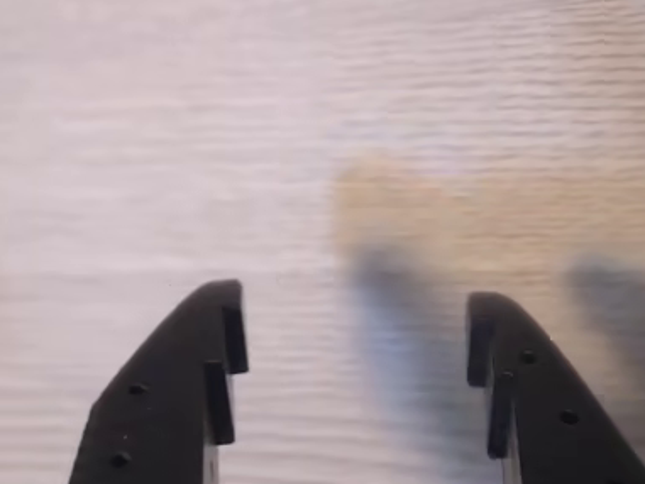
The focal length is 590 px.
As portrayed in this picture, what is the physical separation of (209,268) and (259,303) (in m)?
0.017

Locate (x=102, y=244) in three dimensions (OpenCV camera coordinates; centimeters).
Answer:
(-6.0, 0.1, 17.0)

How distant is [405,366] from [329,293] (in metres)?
0.027

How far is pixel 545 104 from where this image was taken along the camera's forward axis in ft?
0.450

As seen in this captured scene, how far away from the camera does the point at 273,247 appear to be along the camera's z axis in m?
0.156

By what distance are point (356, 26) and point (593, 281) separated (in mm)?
86

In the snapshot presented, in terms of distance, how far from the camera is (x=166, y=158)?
165 millimetres

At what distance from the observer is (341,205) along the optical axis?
0.152 metres

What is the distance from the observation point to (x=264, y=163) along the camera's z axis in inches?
6.20

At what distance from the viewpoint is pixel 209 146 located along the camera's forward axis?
162 mm

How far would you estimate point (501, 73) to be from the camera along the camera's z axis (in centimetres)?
14.0

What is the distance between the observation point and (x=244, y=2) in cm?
16.0

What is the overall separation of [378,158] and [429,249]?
1.05 inches

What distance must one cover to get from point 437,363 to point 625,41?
0.088 m

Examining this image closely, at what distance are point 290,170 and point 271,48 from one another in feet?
0.105

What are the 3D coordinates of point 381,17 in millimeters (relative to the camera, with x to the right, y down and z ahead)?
(15, -56, 149)

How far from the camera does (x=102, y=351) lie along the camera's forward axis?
6.65 inches

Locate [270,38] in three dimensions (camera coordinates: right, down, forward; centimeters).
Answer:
(-1.3, -5.3, 15.8)
